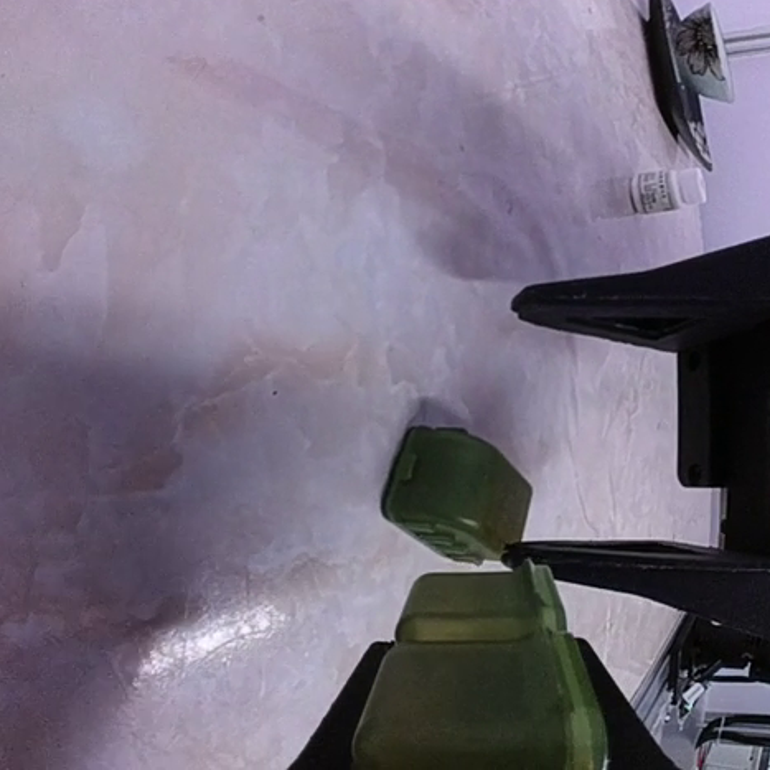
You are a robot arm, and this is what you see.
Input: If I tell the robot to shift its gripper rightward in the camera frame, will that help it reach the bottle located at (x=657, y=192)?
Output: Yes.
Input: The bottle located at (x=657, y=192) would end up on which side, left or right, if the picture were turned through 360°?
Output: Right.
